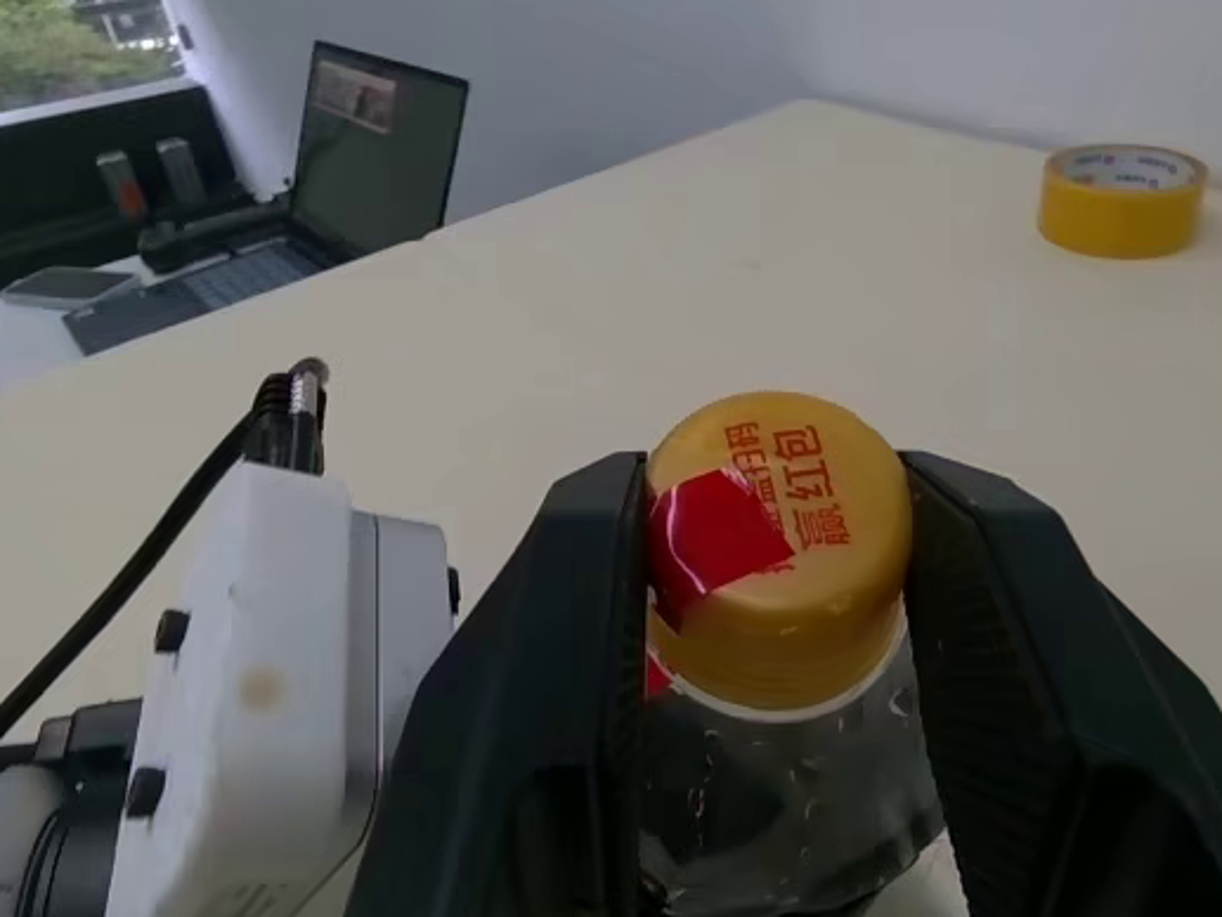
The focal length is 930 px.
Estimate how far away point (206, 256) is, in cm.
97.9
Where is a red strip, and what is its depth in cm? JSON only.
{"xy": [715, 535], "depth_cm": 8.7}
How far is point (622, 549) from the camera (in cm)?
7.5
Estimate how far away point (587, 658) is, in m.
0.07
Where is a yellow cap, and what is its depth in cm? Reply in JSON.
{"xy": [793, 634], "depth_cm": 8.4}
